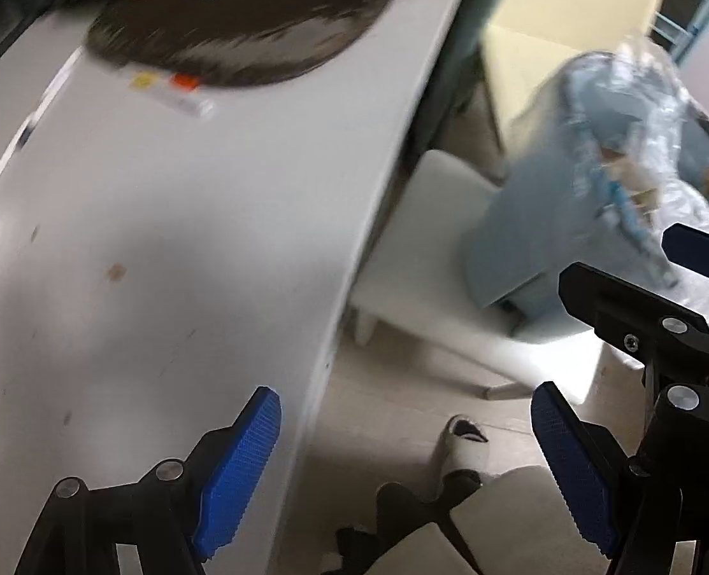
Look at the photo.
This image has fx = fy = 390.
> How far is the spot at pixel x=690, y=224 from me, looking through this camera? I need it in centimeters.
about 20.4cm
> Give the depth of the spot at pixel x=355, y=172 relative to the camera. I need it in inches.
about 12.8in
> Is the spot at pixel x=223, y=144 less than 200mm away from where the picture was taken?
no
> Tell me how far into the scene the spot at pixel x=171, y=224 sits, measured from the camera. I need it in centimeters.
about 30.4cm
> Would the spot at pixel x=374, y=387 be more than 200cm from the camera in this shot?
no
